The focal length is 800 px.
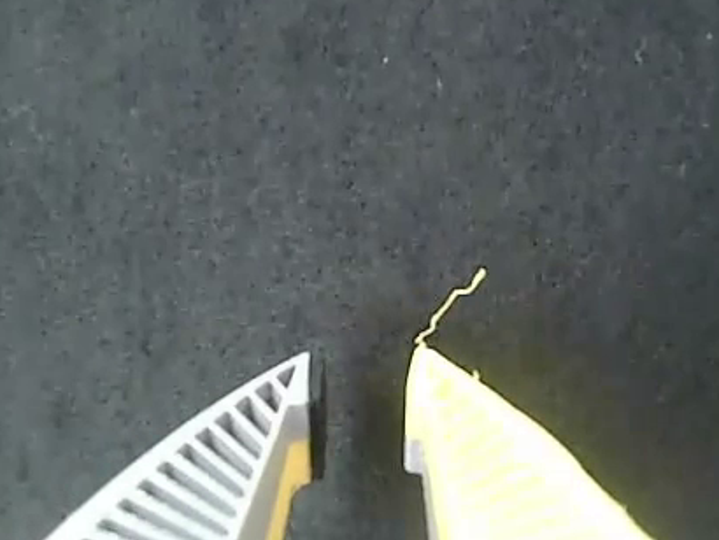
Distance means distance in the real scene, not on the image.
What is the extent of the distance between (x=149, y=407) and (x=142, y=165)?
0.144ft

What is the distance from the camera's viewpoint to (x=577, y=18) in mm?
132

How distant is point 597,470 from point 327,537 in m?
0.047

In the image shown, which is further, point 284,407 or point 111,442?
point 111,442

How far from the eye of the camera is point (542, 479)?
97mm

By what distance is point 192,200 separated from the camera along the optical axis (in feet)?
0.470

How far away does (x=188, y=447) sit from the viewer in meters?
0.106

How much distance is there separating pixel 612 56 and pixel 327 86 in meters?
0.048

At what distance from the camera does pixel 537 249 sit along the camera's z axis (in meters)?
0.132

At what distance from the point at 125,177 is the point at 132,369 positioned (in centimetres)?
3.5

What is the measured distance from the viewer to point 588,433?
5.11 inches

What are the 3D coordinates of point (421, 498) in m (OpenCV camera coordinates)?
(0.010, 0.038, 0.134)

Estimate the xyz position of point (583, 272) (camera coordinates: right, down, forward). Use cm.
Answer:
(3.7, 0.0, 13.0)

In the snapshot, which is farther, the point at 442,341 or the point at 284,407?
the point at 442,341

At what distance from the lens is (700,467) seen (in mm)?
127

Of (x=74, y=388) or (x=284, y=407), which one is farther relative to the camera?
(x=74, y=388)

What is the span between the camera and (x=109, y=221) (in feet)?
0.480

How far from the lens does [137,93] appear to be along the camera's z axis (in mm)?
146

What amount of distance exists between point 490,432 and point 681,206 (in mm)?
52

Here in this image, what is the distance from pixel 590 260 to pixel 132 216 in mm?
81

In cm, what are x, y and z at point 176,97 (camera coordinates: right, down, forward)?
(-3.3, -3.1, 14.4)
